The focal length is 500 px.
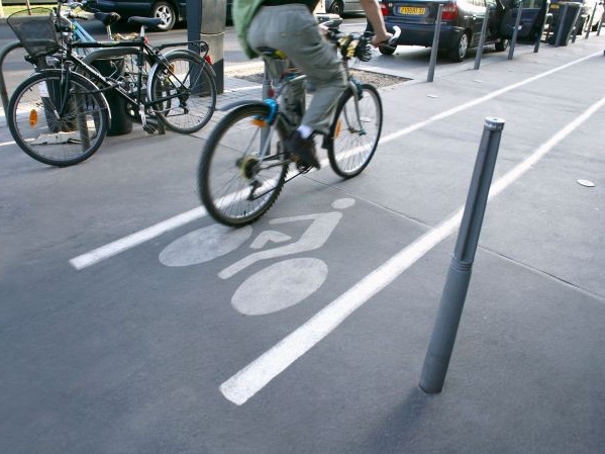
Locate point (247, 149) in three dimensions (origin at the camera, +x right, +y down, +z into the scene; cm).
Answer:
(-37, -52, 336)

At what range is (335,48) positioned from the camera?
358 cm

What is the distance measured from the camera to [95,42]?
183 inches

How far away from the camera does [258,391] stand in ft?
7.02

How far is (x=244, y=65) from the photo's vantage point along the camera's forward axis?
9582 millimetres

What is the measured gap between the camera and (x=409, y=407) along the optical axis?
2111 millimetres

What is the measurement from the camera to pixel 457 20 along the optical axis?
1060 cm

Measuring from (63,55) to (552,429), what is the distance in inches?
176

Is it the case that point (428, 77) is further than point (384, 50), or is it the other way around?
point (384, 50)

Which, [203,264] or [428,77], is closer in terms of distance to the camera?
[203,264]

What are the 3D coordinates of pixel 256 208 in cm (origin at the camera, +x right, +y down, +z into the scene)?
(-34, -13, 361)

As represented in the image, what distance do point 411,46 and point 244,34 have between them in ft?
30.5

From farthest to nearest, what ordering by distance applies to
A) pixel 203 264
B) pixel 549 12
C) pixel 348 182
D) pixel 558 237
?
pixel 549 12
pixel 348 182
pixel 558 237
pixel 203 264

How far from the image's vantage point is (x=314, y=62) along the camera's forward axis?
3200 mm

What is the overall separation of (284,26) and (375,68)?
7.16 meters

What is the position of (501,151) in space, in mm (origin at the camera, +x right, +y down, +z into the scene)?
(2128, -811, 5364)

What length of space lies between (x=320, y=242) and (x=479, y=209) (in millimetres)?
1668

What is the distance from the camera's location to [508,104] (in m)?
7.50

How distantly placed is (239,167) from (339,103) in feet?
3.40

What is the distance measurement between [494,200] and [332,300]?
2079mm

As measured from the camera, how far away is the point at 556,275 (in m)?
3.15

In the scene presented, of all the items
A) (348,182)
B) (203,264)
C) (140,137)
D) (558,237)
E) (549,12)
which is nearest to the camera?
(203,264)

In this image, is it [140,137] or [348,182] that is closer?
[348,182]
